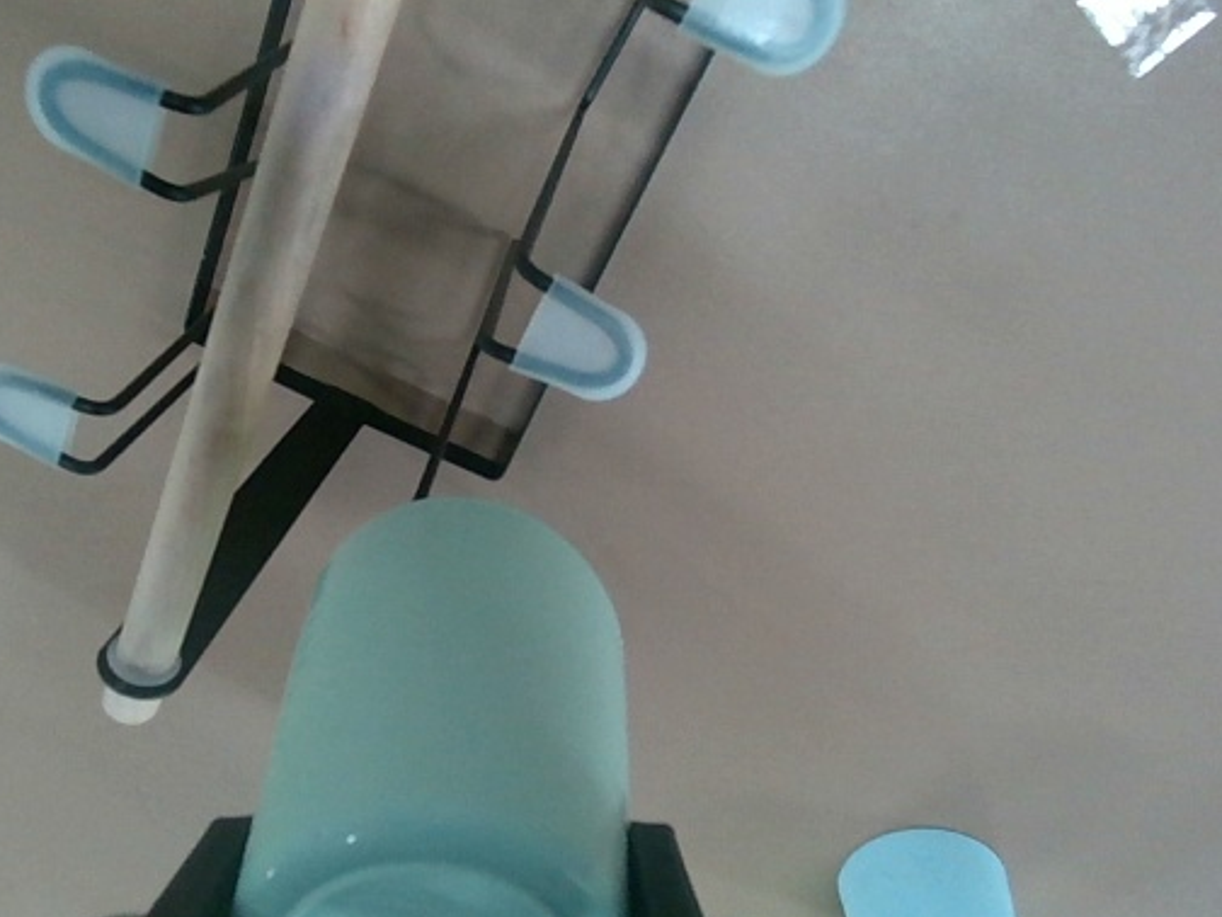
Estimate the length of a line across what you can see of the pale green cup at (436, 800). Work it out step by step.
True size ≈ 5.5 cm
Opposite edges: (263, 800), (626, 800)
Apparent size = 626 - 263 = 363 px
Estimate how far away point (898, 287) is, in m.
0.313
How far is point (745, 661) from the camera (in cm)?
39.7
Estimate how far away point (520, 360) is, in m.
0.187
